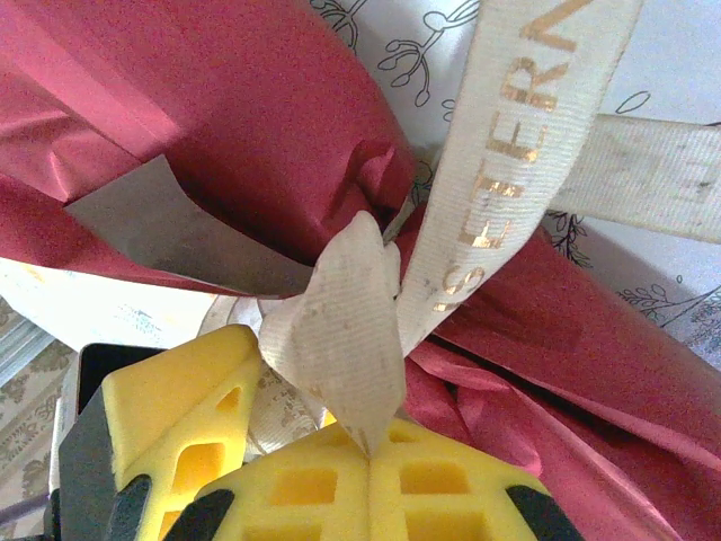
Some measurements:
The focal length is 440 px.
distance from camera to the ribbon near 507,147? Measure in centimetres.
7.1 centimetres
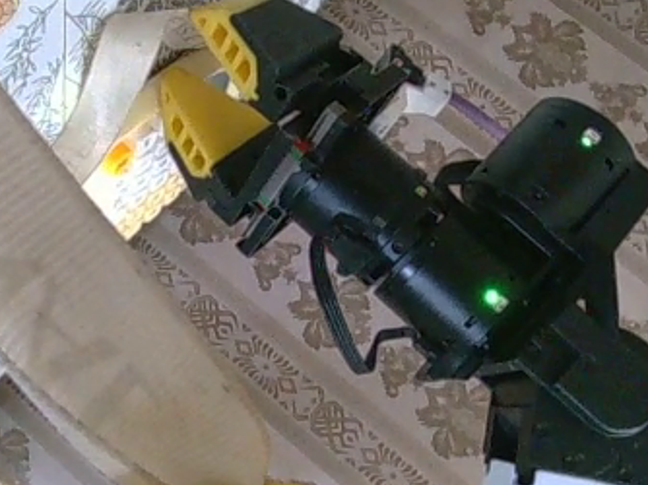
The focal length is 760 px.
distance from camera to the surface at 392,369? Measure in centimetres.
62.4 centimetres
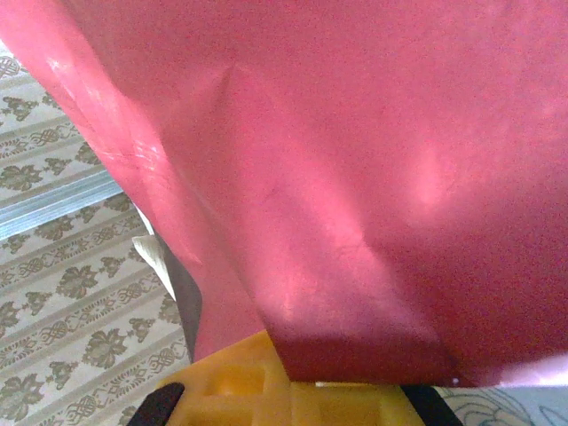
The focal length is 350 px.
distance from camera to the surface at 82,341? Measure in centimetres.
59.8 centimetres
